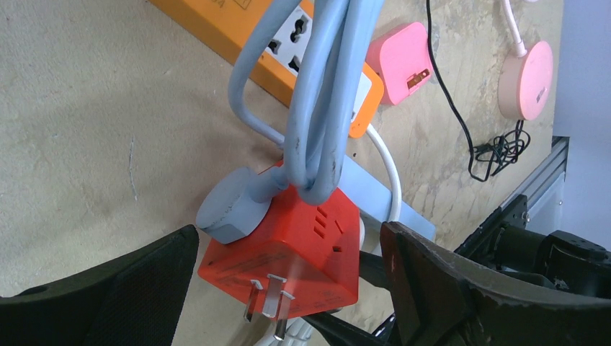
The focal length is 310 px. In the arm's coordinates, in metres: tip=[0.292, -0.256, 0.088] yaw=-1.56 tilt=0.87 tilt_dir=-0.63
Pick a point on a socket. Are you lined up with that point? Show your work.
Socket: at (288, 249)
Where the gripper would land if lowered vertically: (293, 226)
Gap right in the image ≈ -0.015 m
Gap up in the image ≈ -0.001 m
Image right, in the arm's axes = (cos(yaw), sin(yaw)) = (cos(-1.56), sin(-1.56)) = (0.011, -1.000)
Image up, in the arm's axes = (-sin(yaw), cos(yaw)) = (1.000, 0.011)
Move = gap right * image right + gap up * image up = -0.015 * (0.011, -1.000) + (-0.001) * (1.000, 0.011) = (-0.001, 0.015) m
Target = tip + move = (0.292, -0.256) + (-0.001, 0.015) = (0.291, -0.241) m
Length of the move = sqrt((-0.001)^2 + 0.015^2) = 0.015 m
Lined up (within 0.02 m)? 0.015 < 0.02, so yes
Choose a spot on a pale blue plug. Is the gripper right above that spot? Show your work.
Pale blue plug: at (230, 210)
Where the gripper would land if lowered vertically: (293, 226)
Gap right in the image ≈ -0.030 m
Gap up in the image ≈ 0.012 m
Image right, in the arm's axes = (cos(yaw), sin(yaw)) = (cos(-1.56), sin(-1.56)) = (0.011, -1.000)
Image up, in the arm's axes = (-sin(yaw), cos(yaw)) = (1.000, 0.011)
Move = gap right * image right + gap up * image up = -0.030 * (0.011, -1.000) + 0.012 * (1.000, 0.011) = (0.012, 0.030) m
Target = tip + move = (0.292, -0.256) + (0.012, 0.030) = (0.304, -0.226) m
Length of the move = sqrt(0.012^2 + 0.030^2) = 0.032 m
Lined up (within 0.02 m)? 0.032 >= 0.02, so no
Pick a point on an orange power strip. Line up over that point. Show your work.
Orange power strip: at (216, 21)
Where the gripper would land if lowered vertically: (293, 226)
Gap right in the image ≈ -0.020 m
Gap up in the image ≈ 0.097 m
Image right, in the arm's axes = (cos(yaw), sin(yaw)) = (cos(-1.56), sin(-1.56)) = (0.011, -1.000)
Image up, in the arm's axes = (-sin(yaw), cos(yaw)) = (1.000, 0.011)
Move = gap right * image right + gap up * image up = -0.020 * (0.011, -1.000) + 0.097 * (1.000, 0.011) = (0.097, 0.021) m
Target = tip + move = (0.292, -0.256) + (0.097, 0.021) = (0.389, -0.235) m
Length of the move = sqrt(0.097^2 + 0.021^2) = 0.099 m
Lined up before moving (within 0.02 m)? 0.099 >= 0.02, so no
